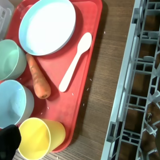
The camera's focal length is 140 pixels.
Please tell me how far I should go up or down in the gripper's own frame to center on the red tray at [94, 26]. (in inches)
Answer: Up: 1.6 inches.
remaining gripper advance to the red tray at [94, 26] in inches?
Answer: 12.2 inches.
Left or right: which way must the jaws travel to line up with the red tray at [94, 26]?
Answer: Right.
